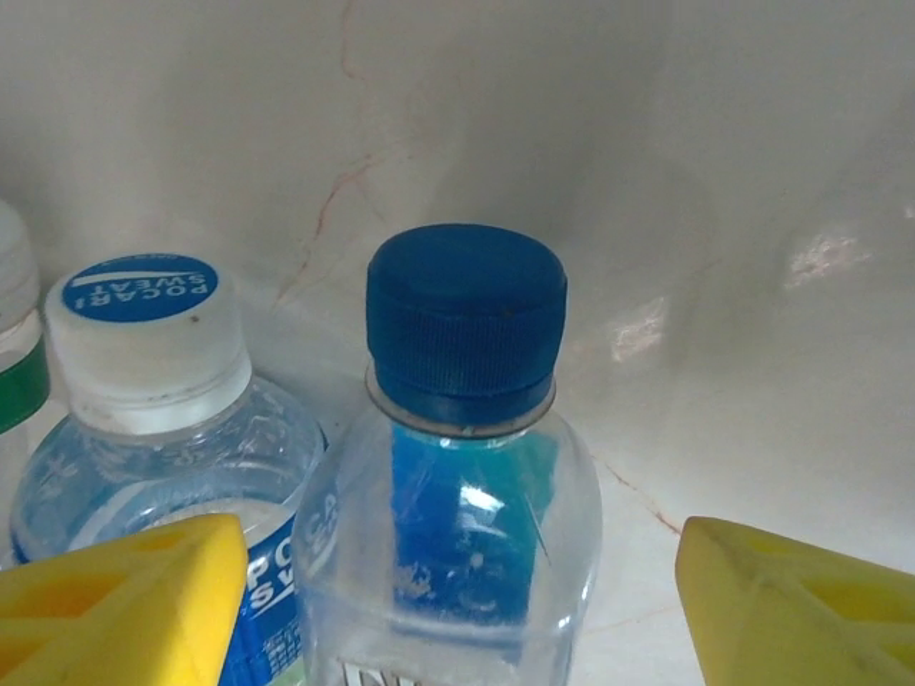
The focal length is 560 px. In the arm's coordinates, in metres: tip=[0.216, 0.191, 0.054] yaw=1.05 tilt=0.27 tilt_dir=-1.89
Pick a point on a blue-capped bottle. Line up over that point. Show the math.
Blue-capped bottle: pixel (458, 486)
Going straight down, the gripper lands at: (462, 543)
Offset right in the picture: about -0.002 m
Offset up in the picture: about 0.009 m
Picture right, in the arm's axes = (cos(yaw), sin(yaw)) = (cos(1.05), sin(1.05)) = (0.498, 0.867)
Picture up, in the arm's axes = (-sin(yaw), cos(yaw)) = (-0.867, 0.498)
Move = offset right * picture right + offset up * picture up = -0.002 * (0.498, 0.867) + 0.009 * (-0.867, 0.498) = (-0.009, 0.003) m
New position = tip + move = (0.216, 0.191) + (-0.009, 0.003) = (0.207, 0.194) m
Distance to move = sqrt((-0.009)^2 + 0.003^2) = 0.009 m
Lined up to begin with (within 0.02 m)? 0.009 < 0.02, so yes
